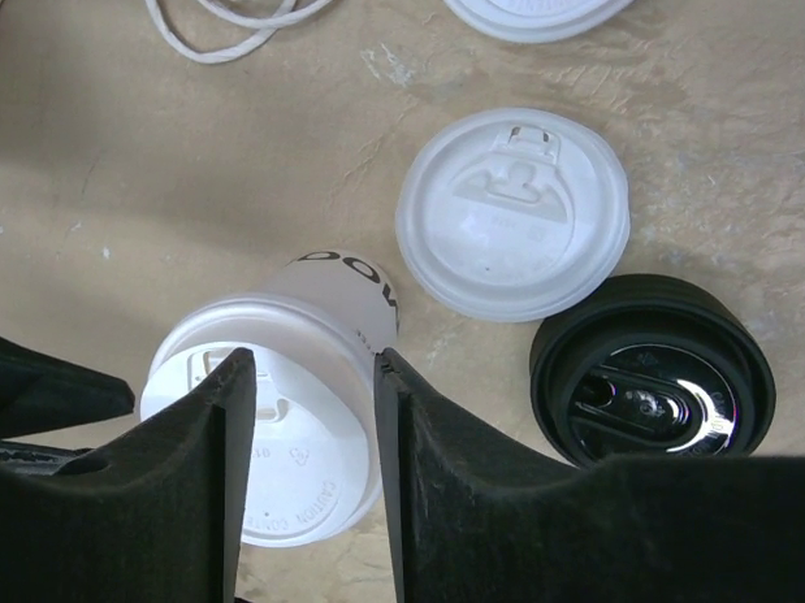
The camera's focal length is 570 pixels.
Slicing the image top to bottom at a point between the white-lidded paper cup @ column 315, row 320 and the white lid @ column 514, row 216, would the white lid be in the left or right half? right
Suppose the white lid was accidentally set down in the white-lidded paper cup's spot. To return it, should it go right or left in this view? right
